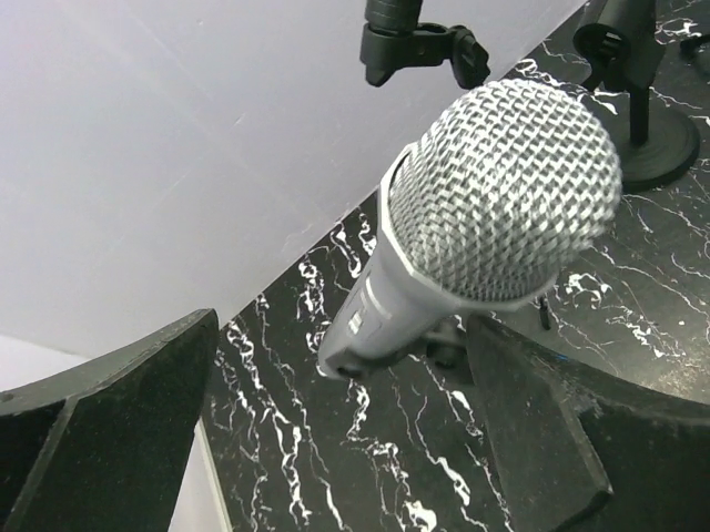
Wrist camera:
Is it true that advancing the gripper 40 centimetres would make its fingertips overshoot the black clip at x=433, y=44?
Yes
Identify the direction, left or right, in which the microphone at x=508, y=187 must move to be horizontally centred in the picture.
left
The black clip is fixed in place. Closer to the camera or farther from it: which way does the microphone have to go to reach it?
farther
